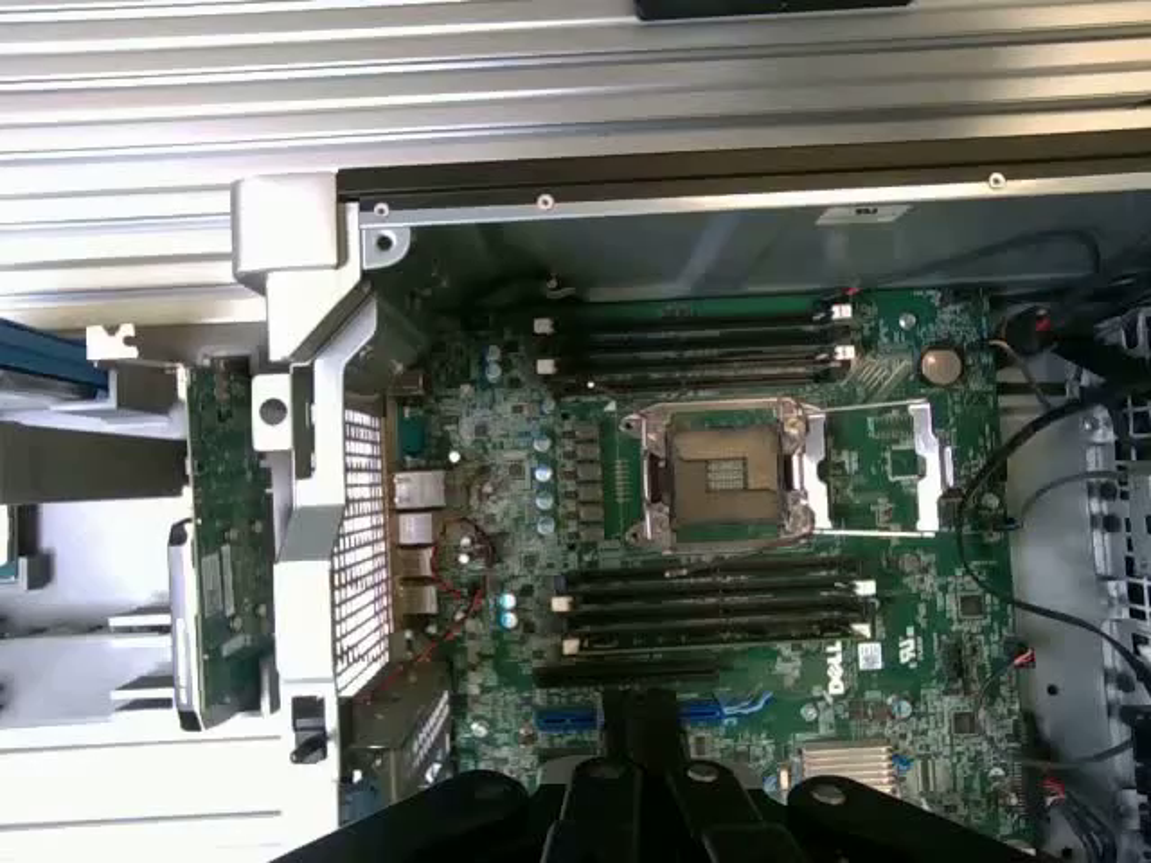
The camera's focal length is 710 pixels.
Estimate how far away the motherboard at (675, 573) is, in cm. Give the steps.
Physical size ≈ 27.6 cm
Edges: (409, 581), (959, 565)
Size in the image = √((959 - 409)² + (581 - 565)²) = 550 px
Depth = focal length × physical size / size in the image = 710 × 27.6 / 550 = 35.6 cm
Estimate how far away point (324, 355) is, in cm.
22.6
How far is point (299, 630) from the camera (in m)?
0.207
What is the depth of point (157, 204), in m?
0.389
